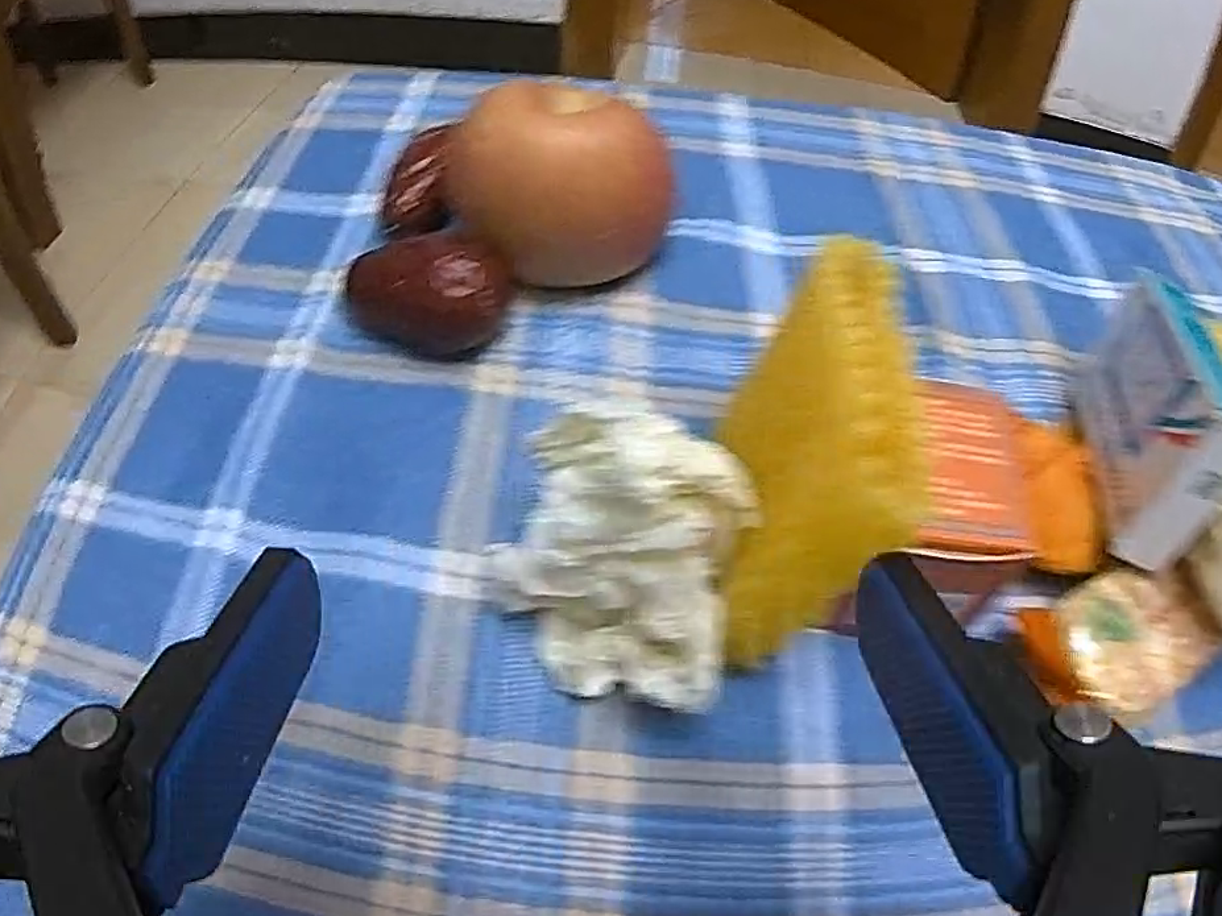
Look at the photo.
Q: If a grayscale depth render shows close things white and distant things black, which would be blacker, the snack wrapper or the apple?
A: the apple
Q: Drawing a vertical line through the snack wrapper, how many of the apple and the snack wrapper lie strictly to its right in the picture: none or one?
A: none
Q: If the image is turned a quarter turn clockwise, does the crumpled white tissue end up higher or lower than the snack wrapper?
A: higher
Q: If this photo were rotated 90 degrees clockwise, would the orange box at (980, 493) end up nearer the bottom or top?
A: bottom
Q: To tow the orange box at (980, 493) closer to the centre of the photo, which side of it should the rope be tied to, right or left?
A: left
Q: A list sorted from nearest to farthest from the camera puts the apple before the crumpled white tissue. Is that order correct or wrong?
A: wrong
